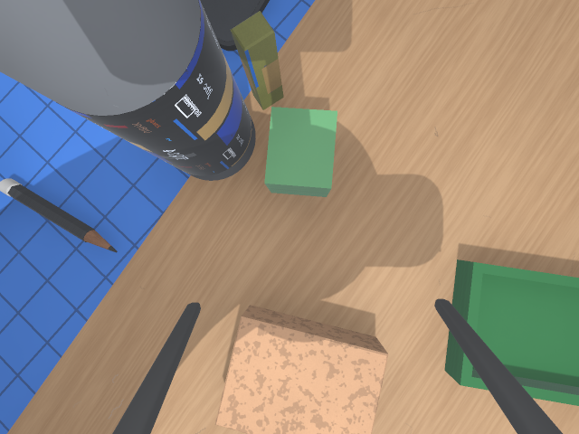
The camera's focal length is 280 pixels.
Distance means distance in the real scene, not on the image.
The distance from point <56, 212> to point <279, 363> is 16.5 centimetres.
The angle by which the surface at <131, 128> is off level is 90°.
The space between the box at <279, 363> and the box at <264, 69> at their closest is 12.4 centimetres.
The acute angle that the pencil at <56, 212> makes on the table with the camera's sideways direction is 30°.
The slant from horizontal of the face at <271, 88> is 90°.
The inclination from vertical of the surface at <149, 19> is 25°.
